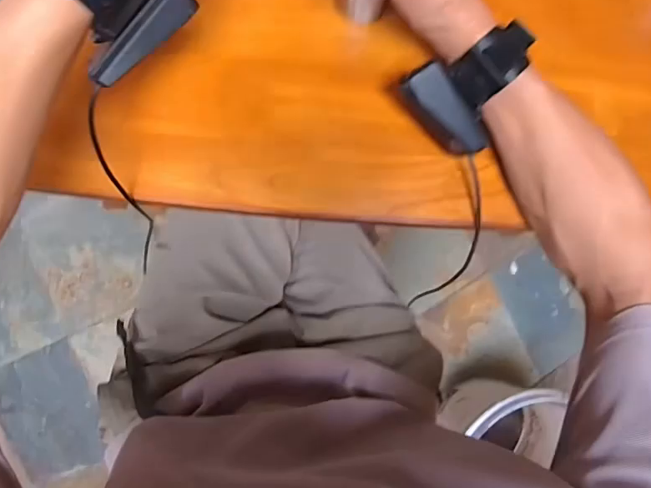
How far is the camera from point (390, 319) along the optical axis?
1.812 feet

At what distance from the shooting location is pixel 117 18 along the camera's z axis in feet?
0.735

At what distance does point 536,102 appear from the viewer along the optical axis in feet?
1.028

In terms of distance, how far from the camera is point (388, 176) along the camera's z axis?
369 millimetres

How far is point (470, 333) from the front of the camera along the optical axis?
42.86 inches

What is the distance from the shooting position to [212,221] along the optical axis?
0.487 meters

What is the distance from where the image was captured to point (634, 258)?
30.0 cm

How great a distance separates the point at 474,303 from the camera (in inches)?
43.57
